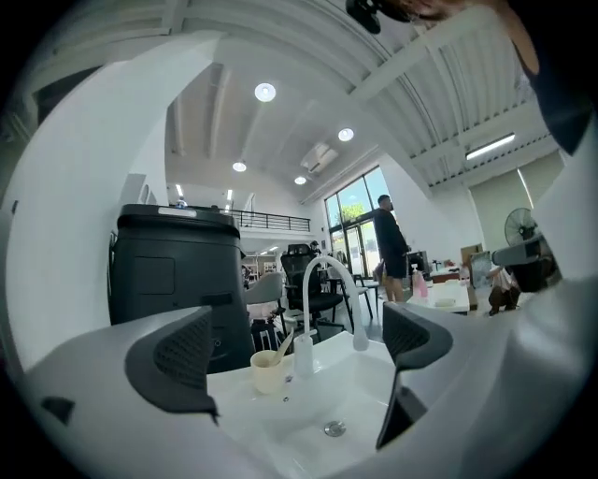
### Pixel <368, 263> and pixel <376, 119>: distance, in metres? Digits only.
5.01

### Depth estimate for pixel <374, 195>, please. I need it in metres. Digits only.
4.95

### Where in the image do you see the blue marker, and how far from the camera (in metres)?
Not visible

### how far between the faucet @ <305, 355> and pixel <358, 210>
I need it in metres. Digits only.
6.05

